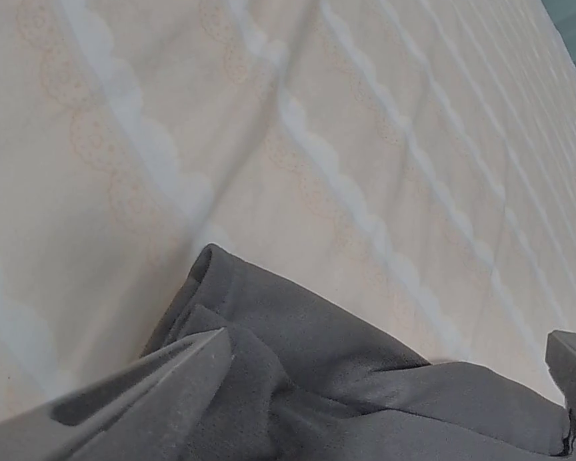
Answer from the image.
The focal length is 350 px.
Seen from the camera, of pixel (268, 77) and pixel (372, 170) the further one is pixel (372, 170).
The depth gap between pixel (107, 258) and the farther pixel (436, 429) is 4.9 centimetres.
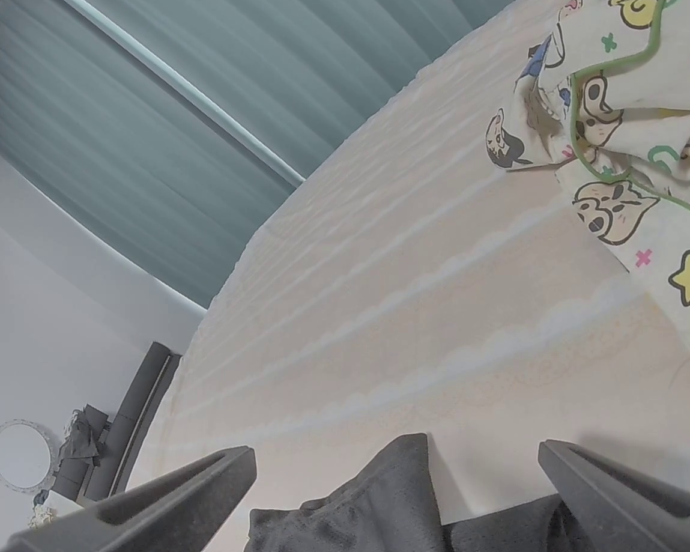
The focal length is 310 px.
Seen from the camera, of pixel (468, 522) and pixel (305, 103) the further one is pixel (305, 103).
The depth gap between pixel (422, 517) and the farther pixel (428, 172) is 23.8 centimetres.
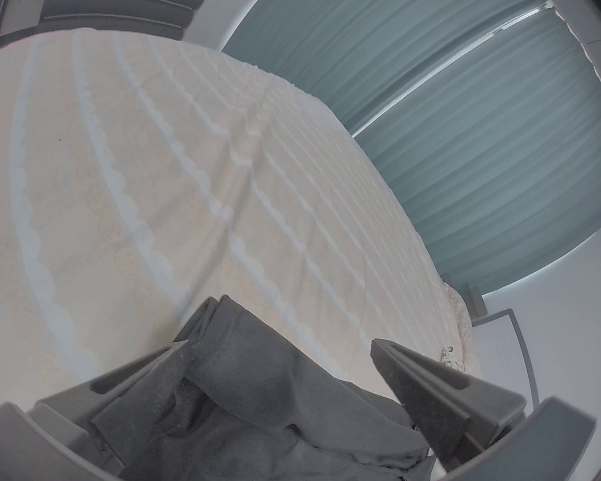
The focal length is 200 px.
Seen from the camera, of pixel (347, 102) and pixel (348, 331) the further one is pixel (347, 102).
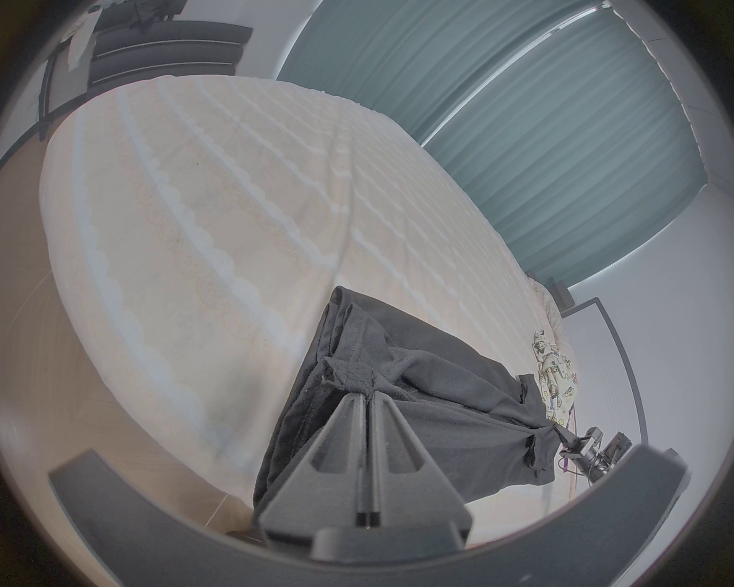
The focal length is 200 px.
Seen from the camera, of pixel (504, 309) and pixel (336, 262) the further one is pixel (504, 309).
